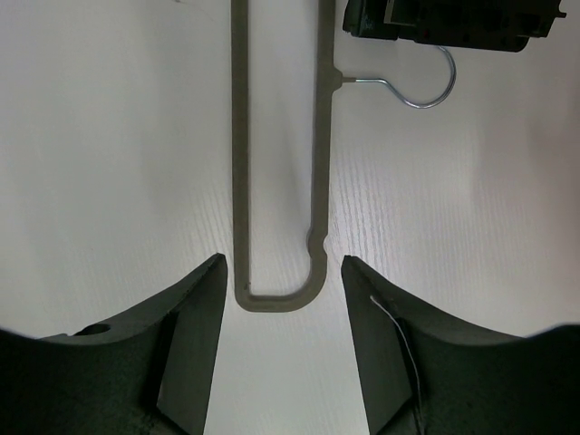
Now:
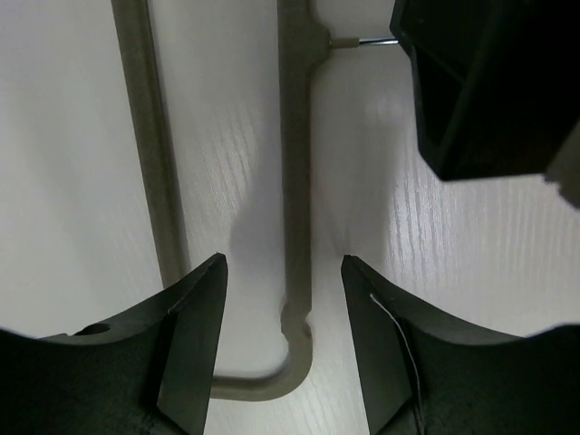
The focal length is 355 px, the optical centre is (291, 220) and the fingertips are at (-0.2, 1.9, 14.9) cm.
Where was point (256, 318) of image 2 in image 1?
[289, 241]
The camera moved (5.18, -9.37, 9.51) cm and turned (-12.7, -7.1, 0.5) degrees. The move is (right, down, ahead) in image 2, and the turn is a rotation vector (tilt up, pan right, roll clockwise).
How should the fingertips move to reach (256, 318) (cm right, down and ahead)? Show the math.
Same point in image 1: (289, 241)
Lens distortion: small
Corrected for the turn = (289, 241) rotated by (12.7, 7.1, -0.5) degrees = (333, 161)
Shift in y = 161 - 318 = -157 px
Pixels from centre = 161 - 220 = -59 px
Depth = (focal length · move down - pixels from centre · move ahead) / shift = (355 · (-9.37) - (-59) · 9.51) / (-157) = (-3326.35 - (-561.09)) / (-157) = -2765.26 / (-157) = 17.6 cm
Right of the camera = (x - centre x) · depth / focal length = (256 - 291) · 17.6 / 355 = -1.7 cm
Down from the camera = (y - centre y) · depth / focal length = (318 - 220) · 17.6 / 355 = 4.9 cm
From the fingertips = (right, down, depth) - fingertips = (-1.7, 4.9, 17.6) - (-0.2, 1.9, 14.9) = (-1.5, 3.0, 2.7) cm
Would closing now pinch that exact spot? no
